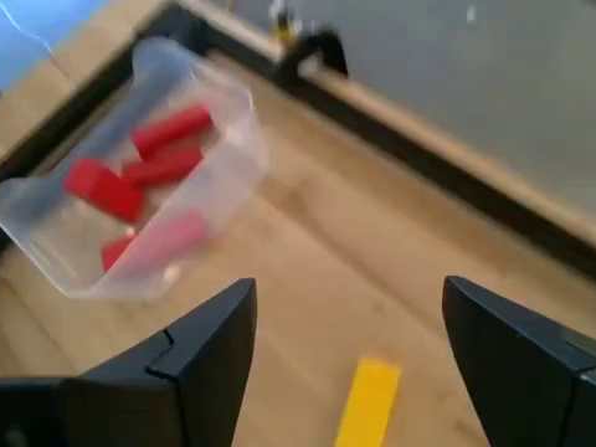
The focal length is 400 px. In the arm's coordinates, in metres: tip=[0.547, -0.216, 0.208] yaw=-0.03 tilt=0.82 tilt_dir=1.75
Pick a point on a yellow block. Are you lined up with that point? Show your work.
Yellow block: pixel (373, 392)
Going straight down, the gripper lands at: (392, 365)
Error right in the image ≈ -0.013 m
Error up in the image ≈ -0.018 m
Image right, in the arm's axes = (cos(yaw), sin(yaw)) = (cos(-0.03), sin(-0.03)) = (1.000, -0.030)
Image up, in the arm's axes = (-sin(yaw), cos(yaw)) = (0.030, 1.000)
Move = error right * image right + error up * image up = -0.013 * (1.000, -0.030) + (-0.018) * (0.030, 1.000) = (-0.014, -0.018) m
Target = tip + move = (0.547, -0.216) + (-0.014, -0.018) = (0.533, -0.234) m
Distance to move = sqrt((-0.014)^2 + (-0.018)^2) = 0.023 m
Lined up (within 0.02 m)? 0.023 >= 0.02, so no
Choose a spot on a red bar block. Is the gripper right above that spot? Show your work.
Red bar block: pixel (171, 167)
Going straight down, the gripper lands at: (392, 365)
Error right in the image ≈ -0.188 m
Error up in the image ≈ 0.177 m
Image right, in the arm's axes = (cos(yaw), sin(yaw)) = (cos(-0.03), sin(-0.03)) = (1.000, -0.030)
Image up, in the arm's axes = (-sin(yaw), cos(yaw)) = (0.030, 1.000)
Move = error right * image right + error up * image up = -0.188 * (1.000, -0.030) + 0.177 * (0.030, 1.000) = (-0.183, 0.183) m
Target = tip + move = (0.547, -0.216) + (-0.183, 0.183) = (0.364, -0.033) m
Distance to move = sqrt((-0.183)^2 + 0.183^2) = 0.259 m
Lined up (within 0.02 m)? 0.259 >= 0.02, so no
